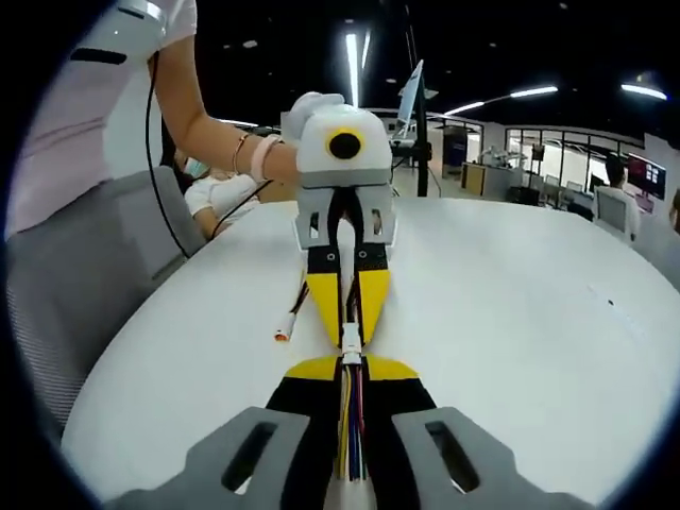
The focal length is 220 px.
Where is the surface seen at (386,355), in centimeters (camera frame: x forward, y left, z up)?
(14.0, -2.6, -6.5)

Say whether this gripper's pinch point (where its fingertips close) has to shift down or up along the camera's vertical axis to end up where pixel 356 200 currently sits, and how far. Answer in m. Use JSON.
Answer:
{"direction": "up", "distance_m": 0.104}

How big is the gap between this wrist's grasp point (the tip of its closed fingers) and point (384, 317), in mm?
51

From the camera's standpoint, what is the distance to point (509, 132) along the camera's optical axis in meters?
4.288

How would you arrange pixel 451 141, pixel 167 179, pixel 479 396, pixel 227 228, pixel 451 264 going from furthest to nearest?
pixel 451 141 → pixel 227 228 → pixel 167 179 → pixel 451 264 → pixel 479 396

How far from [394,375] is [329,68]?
192.84 inches

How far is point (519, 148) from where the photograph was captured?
407.7 centimetres

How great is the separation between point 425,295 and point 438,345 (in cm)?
6.0

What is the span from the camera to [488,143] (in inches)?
188.50

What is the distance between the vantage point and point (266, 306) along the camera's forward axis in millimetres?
190

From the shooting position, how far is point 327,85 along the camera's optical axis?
396.8 centimetres

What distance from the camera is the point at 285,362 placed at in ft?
0.443

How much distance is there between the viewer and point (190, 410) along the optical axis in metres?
0.090

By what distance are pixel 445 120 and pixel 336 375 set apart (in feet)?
21.962

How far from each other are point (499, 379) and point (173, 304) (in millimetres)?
300

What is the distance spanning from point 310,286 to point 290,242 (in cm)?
19.1

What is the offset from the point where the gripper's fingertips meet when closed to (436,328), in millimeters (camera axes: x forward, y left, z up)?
(29, -57, 2)

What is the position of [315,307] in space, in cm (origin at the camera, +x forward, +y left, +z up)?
(18.9, 2.7, -4.2)

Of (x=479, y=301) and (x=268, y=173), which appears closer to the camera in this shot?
(x=479, y=301)

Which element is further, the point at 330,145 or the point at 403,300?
the point at 403,300

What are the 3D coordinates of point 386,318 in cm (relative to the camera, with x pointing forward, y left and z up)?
(17.2, -3.1, -4.7)

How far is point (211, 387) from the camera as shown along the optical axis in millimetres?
110

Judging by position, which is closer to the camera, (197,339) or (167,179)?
(197,339)

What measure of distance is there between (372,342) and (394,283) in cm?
8.1

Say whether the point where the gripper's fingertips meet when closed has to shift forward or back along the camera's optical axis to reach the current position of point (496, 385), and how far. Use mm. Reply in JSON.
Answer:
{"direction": "back", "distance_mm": 25}

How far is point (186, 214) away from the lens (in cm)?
31.4

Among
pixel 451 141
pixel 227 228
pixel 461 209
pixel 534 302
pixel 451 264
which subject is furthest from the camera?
pixel 451 141
